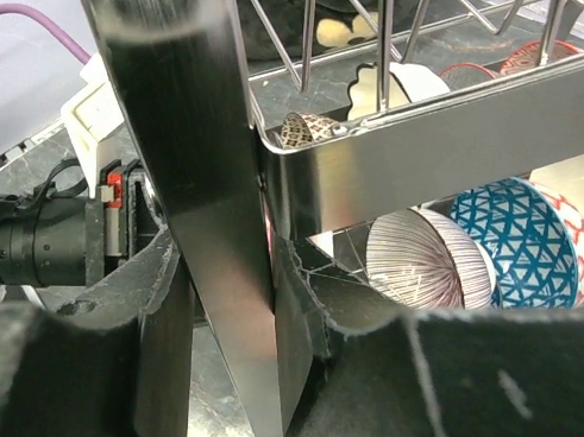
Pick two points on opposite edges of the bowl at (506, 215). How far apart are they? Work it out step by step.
Actual size ≈ 5.3 cm
Opposite edges: (494, 263), (562, 223)
Size in pixels = sqrt((562 - 494)^2 + (263 - 223)^2) = 79 px
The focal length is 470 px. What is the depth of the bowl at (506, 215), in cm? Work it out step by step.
Depth = focal length * actual size / size in pixels = 470 * 5.3 / 79 = 31.5 cm
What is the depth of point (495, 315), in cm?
3.4
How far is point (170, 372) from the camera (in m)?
0.078
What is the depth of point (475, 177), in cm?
11.0
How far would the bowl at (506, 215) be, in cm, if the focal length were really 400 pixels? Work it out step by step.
Depth = focal length * actual size / size in pixels = 400 * 5.3 / 79 = 26.8 cm
